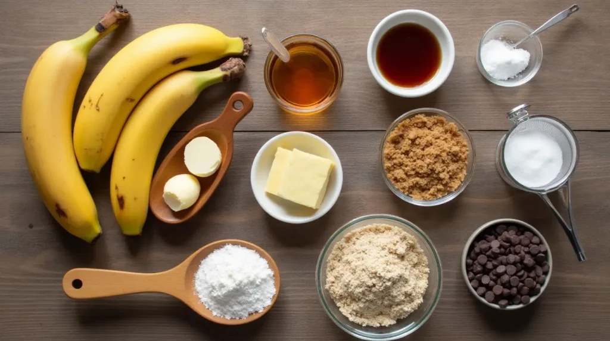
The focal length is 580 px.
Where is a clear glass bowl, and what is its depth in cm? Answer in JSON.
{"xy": [468, 161], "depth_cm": 49.3}
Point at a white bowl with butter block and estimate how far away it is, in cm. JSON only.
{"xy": [296, 177], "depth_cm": 48.5}
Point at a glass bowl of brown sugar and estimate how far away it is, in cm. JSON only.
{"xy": [427, 157], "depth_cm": 48.0}
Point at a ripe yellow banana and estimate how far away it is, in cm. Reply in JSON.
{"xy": [58, 129], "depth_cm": 48.1}
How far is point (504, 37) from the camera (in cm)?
51.4
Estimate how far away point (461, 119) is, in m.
0.514
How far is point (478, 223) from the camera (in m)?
0.511
